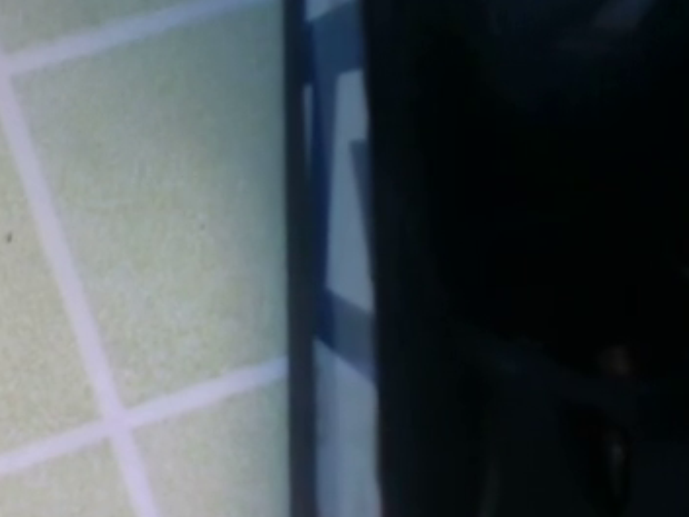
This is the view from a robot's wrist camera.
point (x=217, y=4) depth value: 15.6 centimetres
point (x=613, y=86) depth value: 15.6 centimetres
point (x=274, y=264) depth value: 15.9 centimetres
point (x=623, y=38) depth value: 15.7 centimetres
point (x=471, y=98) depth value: 15.3 centimetres
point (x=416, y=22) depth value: 15.2 centimetres
